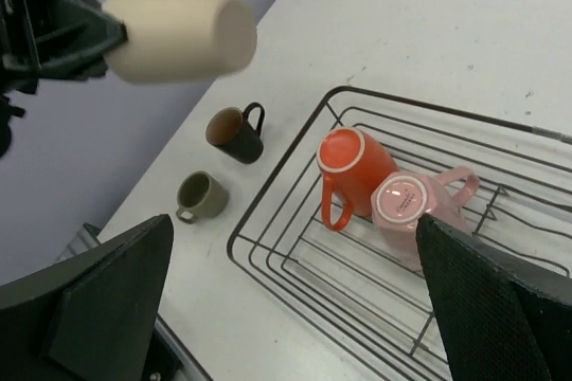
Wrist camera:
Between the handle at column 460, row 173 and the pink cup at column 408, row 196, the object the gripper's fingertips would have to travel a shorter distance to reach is the pink cup.
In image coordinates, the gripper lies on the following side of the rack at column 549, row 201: left.
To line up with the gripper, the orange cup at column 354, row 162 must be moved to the left in this image.
